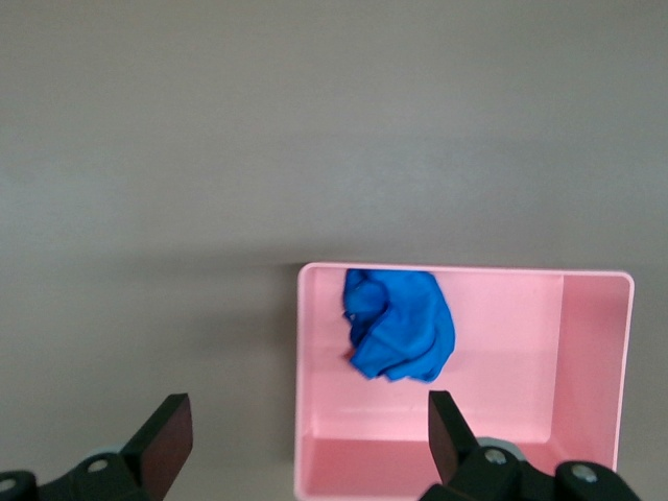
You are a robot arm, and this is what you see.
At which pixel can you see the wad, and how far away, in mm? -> (399, 327), 445 mm
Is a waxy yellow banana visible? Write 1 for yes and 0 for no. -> 0
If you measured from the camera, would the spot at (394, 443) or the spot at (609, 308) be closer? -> The spot at (609, 308)
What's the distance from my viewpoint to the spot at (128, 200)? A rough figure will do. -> 470 mm
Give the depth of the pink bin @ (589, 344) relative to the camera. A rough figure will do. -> 443 mm
